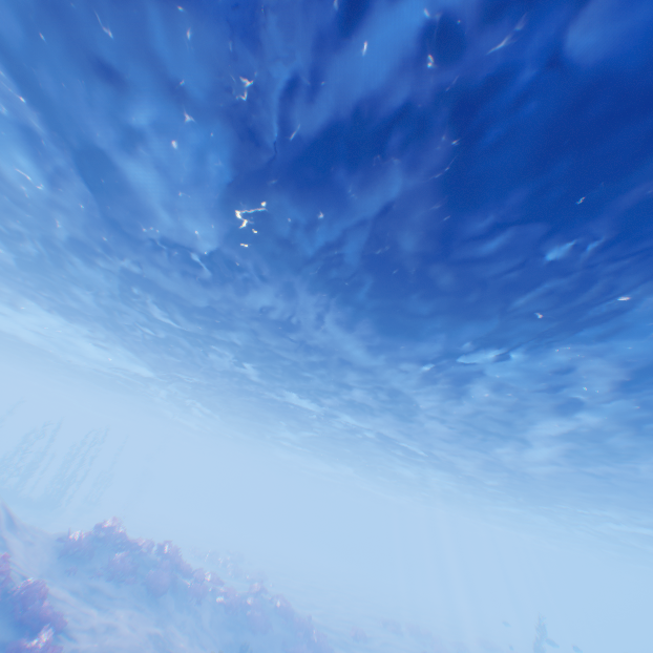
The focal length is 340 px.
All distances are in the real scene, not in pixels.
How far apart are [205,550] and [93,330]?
26.1 metres

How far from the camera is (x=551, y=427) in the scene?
1606 centimetres

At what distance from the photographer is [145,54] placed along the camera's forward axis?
6.41 meters

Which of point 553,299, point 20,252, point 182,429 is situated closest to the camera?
point 553,299

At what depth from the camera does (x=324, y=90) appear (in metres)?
6.10

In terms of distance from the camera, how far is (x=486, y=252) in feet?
26.9

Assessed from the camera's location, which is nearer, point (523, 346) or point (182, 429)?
point (523, 346)

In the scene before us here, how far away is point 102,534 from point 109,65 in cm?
1964

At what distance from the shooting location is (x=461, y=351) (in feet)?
40.7

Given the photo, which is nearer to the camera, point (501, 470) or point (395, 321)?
point (395, 321)

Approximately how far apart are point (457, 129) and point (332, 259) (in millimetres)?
4793

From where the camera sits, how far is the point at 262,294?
12792 millimetres

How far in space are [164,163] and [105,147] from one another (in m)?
1.62

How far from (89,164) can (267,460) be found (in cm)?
6413

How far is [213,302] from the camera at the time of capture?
1451 cm

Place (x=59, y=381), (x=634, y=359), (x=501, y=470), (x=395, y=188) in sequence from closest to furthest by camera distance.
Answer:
(x=395, y=188) < (x=634, y=359) < (x=501, y=470) < (x=59, y=381)

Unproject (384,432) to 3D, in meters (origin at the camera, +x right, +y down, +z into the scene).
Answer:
(4.29, 7.78, 24.80)

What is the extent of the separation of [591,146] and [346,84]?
4.34m

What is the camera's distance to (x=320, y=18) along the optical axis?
5.23 metres

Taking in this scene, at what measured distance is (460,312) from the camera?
34.4 ft

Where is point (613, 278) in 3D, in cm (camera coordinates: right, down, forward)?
(675, -113, 786)

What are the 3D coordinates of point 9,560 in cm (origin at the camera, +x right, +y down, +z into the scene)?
(-1054, 777, 1128)

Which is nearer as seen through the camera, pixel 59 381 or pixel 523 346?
pixel 523 346
